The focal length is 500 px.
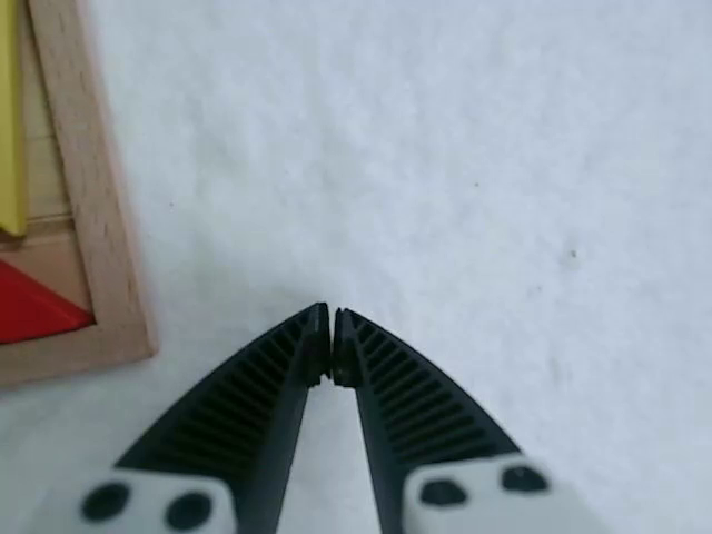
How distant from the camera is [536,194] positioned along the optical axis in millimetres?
157

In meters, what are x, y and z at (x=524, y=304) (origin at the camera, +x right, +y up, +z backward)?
(0.049, -0.011, -0.156)

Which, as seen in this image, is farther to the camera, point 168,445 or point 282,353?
point 282,353

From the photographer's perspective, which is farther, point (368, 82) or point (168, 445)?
point (368, 82)

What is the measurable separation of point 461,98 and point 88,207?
0.354 ft

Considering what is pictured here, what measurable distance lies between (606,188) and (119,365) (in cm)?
15.7

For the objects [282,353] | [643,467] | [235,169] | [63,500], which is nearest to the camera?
[63,500]

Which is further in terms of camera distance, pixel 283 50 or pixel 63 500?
pixel 283 50

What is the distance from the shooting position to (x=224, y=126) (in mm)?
141

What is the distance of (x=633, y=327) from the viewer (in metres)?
0.164

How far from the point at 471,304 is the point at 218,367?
0.079 m

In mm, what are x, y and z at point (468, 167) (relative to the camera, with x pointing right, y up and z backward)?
(31, 30, -151)

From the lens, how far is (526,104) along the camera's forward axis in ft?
0.511

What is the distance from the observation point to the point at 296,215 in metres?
0.143

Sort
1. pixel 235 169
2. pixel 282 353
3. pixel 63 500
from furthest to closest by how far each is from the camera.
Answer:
pixel 235 169, pixel 282 353, pixel 63 500

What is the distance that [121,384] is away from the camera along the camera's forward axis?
0.138m

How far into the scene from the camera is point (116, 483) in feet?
0.253

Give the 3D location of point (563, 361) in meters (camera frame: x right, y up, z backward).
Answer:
(0.062, -0.029, -0.158)

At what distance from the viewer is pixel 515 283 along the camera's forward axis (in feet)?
0.511

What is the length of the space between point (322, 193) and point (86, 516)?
3.79 inches

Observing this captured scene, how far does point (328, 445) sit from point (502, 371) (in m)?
0.057

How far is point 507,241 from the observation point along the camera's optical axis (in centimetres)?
15.6

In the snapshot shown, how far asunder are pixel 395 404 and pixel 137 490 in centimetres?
4.7
